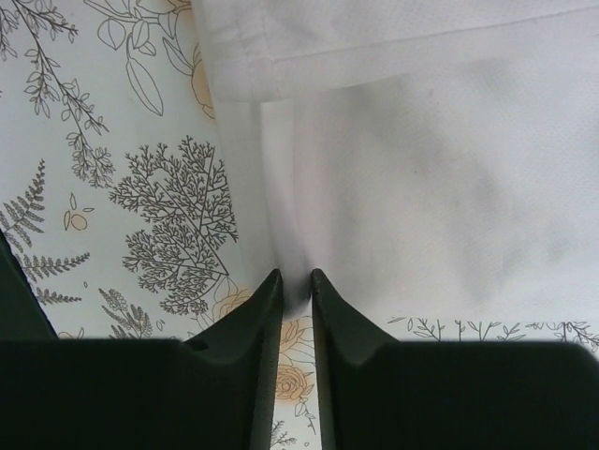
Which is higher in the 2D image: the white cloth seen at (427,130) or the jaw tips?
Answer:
The white cloth seen at (427,130).
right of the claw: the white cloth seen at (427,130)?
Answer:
Yes.
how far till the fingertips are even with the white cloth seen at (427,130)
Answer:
0.020 m.
